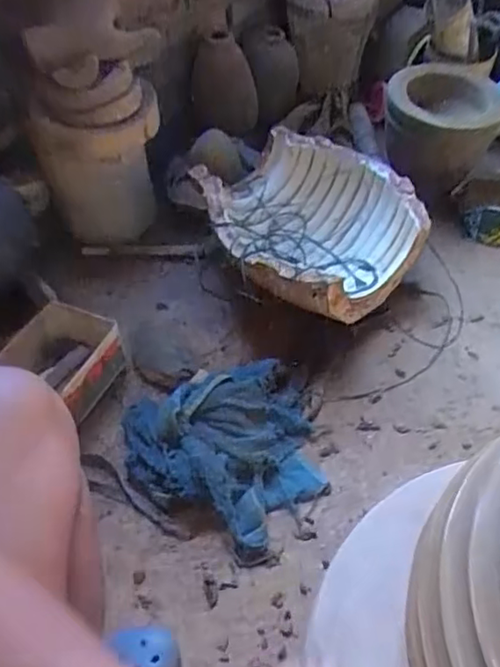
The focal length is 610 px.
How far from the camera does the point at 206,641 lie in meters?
0.714

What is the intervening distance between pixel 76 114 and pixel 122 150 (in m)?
0.104

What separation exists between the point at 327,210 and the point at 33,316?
523mm

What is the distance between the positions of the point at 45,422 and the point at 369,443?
20.98 inches

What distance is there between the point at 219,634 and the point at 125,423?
32.1 centimetres

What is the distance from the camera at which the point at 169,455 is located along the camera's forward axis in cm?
81.7

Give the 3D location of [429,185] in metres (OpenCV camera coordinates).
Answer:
(0.317, -0.259, 1.100)

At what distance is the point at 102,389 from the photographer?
0.897m

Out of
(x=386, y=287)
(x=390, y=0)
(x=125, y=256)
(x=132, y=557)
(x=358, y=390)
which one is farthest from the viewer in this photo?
(x=390, y=0)

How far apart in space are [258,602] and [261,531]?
0.087m

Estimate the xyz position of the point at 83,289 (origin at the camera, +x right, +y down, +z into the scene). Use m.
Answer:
(-0.286, -0.073, 1.085)

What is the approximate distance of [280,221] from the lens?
112.8 centimetres

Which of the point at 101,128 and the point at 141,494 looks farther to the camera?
the point at 101,128

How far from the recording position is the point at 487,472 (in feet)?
1.092

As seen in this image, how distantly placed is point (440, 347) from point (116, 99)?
2.095 ft

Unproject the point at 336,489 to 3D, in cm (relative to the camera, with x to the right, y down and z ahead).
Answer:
(12.2, 22.1, 84.6)

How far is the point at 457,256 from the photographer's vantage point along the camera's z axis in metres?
1.110

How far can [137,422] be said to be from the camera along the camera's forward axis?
0.875 m

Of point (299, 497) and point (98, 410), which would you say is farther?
point (98, 410)

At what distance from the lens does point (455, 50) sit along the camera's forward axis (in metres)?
1.216

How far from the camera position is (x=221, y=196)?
104.0cm

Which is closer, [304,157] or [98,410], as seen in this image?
[98,410]

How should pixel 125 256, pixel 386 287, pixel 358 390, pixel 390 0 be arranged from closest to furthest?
pixel 358 390 → pixel 386 287 → pixel 125 256 → pixel 390 0
